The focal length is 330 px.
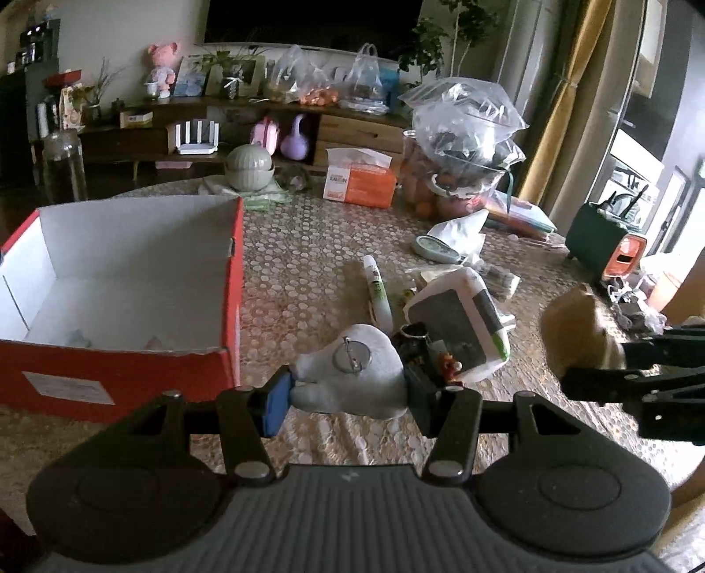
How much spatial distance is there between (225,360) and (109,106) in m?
2.324

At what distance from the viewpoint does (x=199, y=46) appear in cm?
138.0

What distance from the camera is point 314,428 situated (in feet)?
0.848

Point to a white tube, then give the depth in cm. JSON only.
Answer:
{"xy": [379, 291], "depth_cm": 38.9}

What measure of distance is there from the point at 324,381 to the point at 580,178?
1.871 m

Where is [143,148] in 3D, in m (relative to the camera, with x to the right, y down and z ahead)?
(-1.172, -0.827, 1.482)

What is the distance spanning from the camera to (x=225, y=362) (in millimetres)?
181

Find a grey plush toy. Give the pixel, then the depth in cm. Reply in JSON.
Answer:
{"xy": [353, 375], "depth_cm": 14.2}

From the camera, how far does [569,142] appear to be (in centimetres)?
133.5

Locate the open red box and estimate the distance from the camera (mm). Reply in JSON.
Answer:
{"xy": [119, 379], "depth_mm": 170}

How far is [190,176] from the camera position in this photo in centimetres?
170.9

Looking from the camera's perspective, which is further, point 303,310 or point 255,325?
point 303,310

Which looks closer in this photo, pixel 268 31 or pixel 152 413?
pixel 152 413

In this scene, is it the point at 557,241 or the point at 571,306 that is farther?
the point at 557,241

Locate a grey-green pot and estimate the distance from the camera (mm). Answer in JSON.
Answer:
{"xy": [249, 175], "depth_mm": 526}

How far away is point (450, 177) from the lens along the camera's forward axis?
58.1cm

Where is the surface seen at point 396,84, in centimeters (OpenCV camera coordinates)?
(26.9, -120.6, 161.6)

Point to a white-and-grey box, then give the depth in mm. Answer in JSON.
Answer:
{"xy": [463, 322], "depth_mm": 313}

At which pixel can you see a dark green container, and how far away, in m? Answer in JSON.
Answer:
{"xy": [595, 243], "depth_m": 0.562}

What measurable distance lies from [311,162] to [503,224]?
128.9 centimetres

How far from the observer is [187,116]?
1505 mm

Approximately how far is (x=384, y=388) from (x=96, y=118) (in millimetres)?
2425

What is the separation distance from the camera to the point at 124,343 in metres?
0.276
